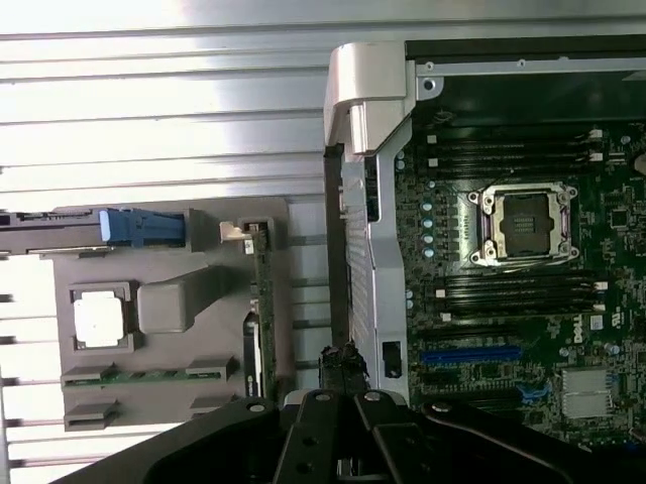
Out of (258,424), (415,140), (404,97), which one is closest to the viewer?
(258,424)

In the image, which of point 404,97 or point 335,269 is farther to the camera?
point 335,269

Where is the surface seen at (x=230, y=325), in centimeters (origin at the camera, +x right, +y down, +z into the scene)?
(-8.6, 7.4, 37.3)

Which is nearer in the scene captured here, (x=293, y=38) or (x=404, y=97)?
(x=404, y=97)

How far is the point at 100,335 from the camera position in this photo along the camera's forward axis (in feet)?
1.159

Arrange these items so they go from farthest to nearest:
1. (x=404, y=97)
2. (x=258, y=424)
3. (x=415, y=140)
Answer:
(x=415, y=140) → (x=404, y=97) → (x=258, y=424)

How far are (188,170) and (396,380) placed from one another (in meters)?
0.271

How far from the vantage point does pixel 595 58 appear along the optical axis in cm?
21.3

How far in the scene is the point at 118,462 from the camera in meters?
0.077

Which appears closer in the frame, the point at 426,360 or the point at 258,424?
the point at 258,424

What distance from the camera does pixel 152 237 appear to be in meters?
0.271

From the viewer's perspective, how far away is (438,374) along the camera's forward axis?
1.202 ft

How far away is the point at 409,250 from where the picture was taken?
361mm

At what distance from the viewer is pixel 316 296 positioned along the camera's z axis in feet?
1.247

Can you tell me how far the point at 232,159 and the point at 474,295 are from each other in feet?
0.844

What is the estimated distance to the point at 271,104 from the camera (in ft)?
1.220

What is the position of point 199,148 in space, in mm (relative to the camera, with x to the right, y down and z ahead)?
(-115, -92, 372)

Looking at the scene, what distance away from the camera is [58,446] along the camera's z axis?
37.9 centimetres

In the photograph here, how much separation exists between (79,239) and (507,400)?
374mm

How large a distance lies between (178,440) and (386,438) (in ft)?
0.148

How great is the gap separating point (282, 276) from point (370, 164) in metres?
0.180

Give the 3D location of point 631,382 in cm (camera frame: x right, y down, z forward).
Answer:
(29.4, 12.9, 37.3)

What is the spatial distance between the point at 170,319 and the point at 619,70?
0.941ft
